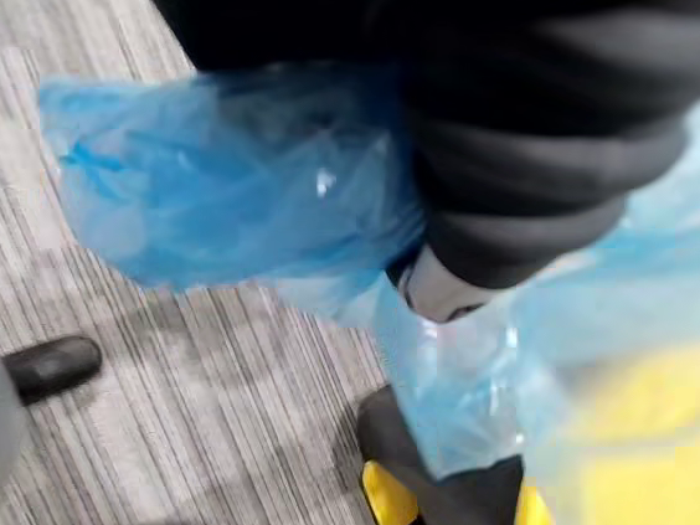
distance from camera to the surface at (693,366)?
[1] 142mm
[2] 281mm
[3] 558mm
[1] 142mm
In this image, is the surface at (15,200) over 1000mm away from the camera?
[1] Yes
[2] No
[2] No
Can you tell if the surface at (682,171) is closer to the camera than the surface at (101,504)?
[1] Yes
[2] No
[1] Yes
What's the camera's distance to the surface at (49,159)?
[1] 323mm
[2] 524mm
[3] 848mm
[4] 200mm
[2] 524mm
How far off is the surface at (382,163) from whoever took this picture?
[1] 44mm
[2] 78mm
[2] 78mm
What's the 3D distance the surface at (15,200) to the surface at (101,504)?
[1] 1539mm
[2] 798mm
[3] 413mm
[4] 214mm
[3] 413mm
Compute the norm of the vector from the surface at (49,159) to the surface at (682,171).
[1] 660mm
[2] 1043mm
[1] 660mm
distance camera the surface at (318,97)
[1] 25mm
[2] 133mm
[3] 76mm
[4] 44mm
[3] 76mm
